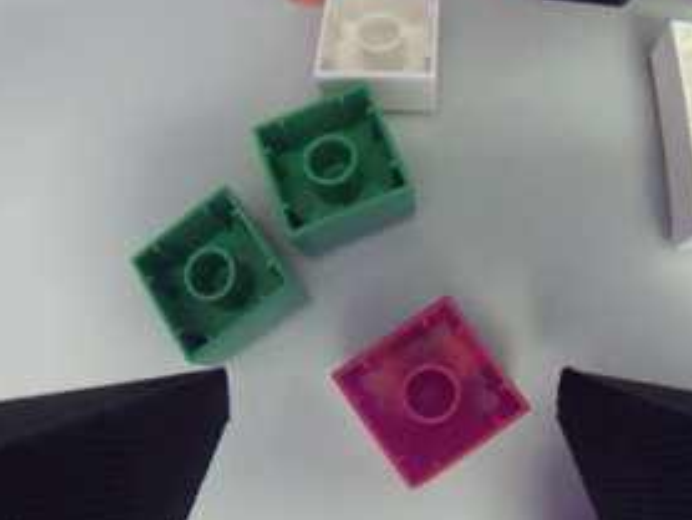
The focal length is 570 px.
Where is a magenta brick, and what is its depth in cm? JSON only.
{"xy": [426, 386], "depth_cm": 12.3}
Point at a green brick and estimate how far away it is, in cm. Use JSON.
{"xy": [250, 282], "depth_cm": 13.8}
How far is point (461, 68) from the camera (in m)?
0.164
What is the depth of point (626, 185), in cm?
15.2
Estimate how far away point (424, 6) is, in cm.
15.0
